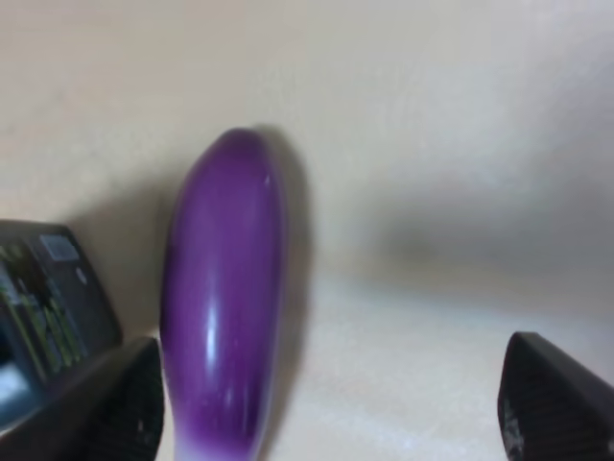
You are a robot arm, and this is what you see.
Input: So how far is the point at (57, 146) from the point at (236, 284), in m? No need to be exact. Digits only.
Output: 0.11
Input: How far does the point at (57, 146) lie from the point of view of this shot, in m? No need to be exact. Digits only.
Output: 0.27
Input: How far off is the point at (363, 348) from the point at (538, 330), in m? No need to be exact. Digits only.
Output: 0.09
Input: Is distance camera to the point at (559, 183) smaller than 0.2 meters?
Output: no
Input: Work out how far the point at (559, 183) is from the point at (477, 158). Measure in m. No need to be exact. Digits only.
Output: 0.04
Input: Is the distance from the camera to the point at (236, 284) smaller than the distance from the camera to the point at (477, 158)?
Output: yes
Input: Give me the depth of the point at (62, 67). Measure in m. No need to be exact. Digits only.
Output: 0.27
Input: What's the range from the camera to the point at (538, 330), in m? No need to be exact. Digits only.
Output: 0.29
